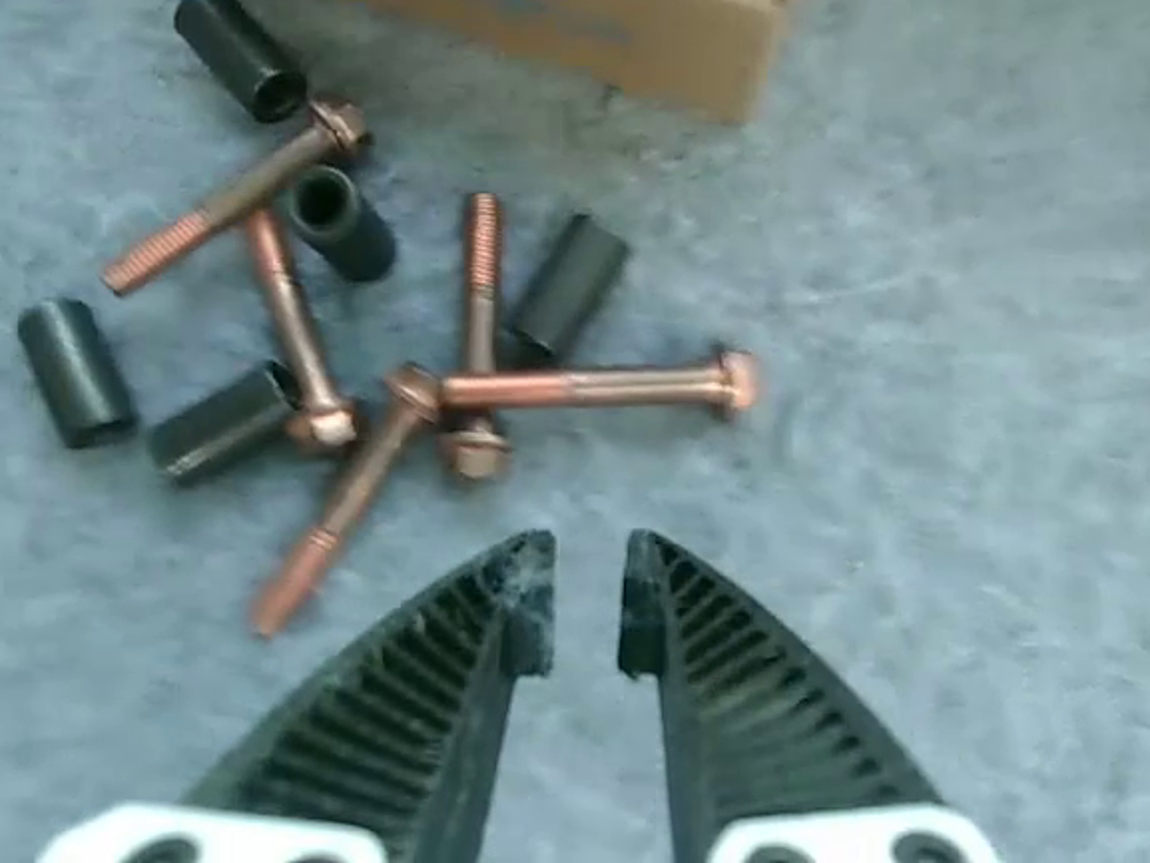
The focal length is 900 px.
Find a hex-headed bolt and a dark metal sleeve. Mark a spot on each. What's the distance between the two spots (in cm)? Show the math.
Hex-headed bolt: pixel (726, 383), depth ≈ 21.2 cm
Dark metal sleeve: pixel (66, 349), depth ≈ 21.6 cm
Gap across the image ≈ 15.8 cm
Depth gap = 21.6 − 21.2 = 0.4 cm
Total distance = √(gap across the image² + depth gap²) = √(15.8² + 0.4²) = 15.8 cm
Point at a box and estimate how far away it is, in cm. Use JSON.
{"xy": [664, 0], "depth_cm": 19.7}
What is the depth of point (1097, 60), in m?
0.24
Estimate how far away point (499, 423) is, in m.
0.22
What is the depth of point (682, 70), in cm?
22.3
